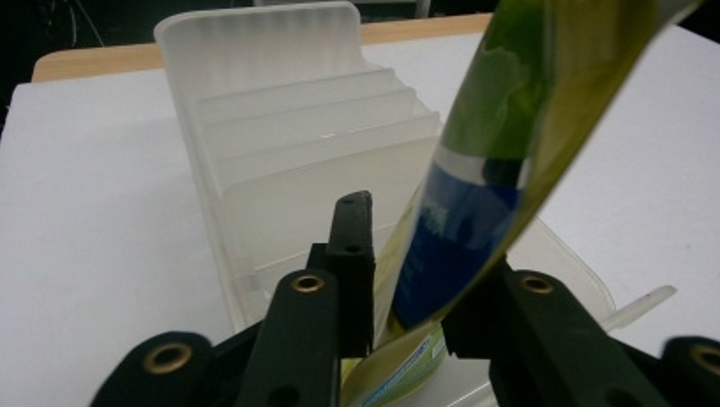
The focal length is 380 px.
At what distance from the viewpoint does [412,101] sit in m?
0.234

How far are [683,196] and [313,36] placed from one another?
0.298 metres

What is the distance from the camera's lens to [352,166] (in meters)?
0.194

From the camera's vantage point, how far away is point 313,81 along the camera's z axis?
231 mm

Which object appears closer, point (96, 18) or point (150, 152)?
point (150, 152)

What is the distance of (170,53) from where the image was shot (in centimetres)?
20.3

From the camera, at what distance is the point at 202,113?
0.671ft

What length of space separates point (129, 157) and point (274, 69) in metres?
0.119

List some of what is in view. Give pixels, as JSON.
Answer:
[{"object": "pouch", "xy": [533, 104]}]

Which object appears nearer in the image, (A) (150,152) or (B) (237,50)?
(B) (237,50)

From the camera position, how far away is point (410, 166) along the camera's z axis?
21.2 centimetres

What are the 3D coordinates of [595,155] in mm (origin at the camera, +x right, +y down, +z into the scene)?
(194, -39, 313)

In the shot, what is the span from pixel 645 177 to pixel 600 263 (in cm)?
11.4

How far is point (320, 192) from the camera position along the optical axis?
0.638 feet

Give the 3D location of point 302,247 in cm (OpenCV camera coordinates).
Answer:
(-3.2, 2.4, 21.2)

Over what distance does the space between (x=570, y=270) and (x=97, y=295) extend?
26.4cm

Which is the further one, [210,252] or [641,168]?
[641,168]

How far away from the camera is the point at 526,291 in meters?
0.071
